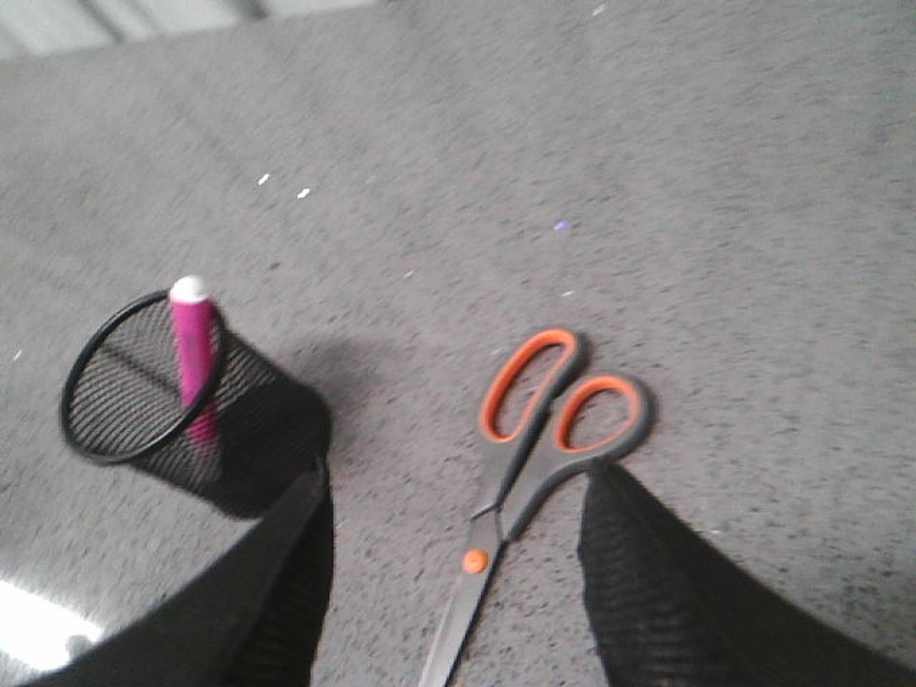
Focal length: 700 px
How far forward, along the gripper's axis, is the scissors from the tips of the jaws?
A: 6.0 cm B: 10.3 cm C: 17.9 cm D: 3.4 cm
C

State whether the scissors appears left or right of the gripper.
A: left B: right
B

